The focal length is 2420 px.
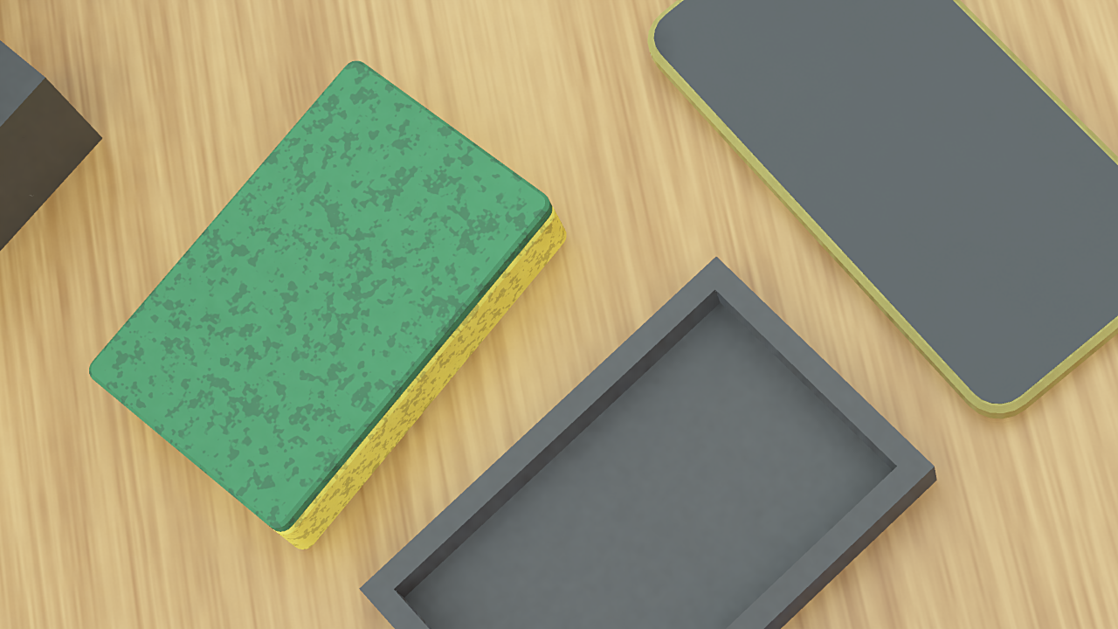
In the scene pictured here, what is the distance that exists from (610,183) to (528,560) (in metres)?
0.108

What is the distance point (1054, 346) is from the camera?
0.615 meters

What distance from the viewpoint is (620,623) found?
0.619 m

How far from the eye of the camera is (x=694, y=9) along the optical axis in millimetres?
665

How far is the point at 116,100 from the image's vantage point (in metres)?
0.701

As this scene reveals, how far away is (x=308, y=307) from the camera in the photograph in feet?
2.094

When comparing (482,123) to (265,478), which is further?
(482,123)

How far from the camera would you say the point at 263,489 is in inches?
24.58

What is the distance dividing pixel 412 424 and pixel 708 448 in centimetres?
8.1

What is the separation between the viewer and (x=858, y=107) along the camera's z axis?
64.7 centimetres

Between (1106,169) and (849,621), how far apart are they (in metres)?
0.135

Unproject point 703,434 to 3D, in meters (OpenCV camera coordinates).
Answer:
(0.038, 0.031, 0.631)

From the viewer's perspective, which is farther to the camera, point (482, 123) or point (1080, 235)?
point (482, 123)

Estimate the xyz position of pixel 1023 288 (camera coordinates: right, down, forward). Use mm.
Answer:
(119, -7, 622)

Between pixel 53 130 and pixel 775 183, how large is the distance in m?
0.202

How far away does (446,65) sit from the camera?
26.92 inches
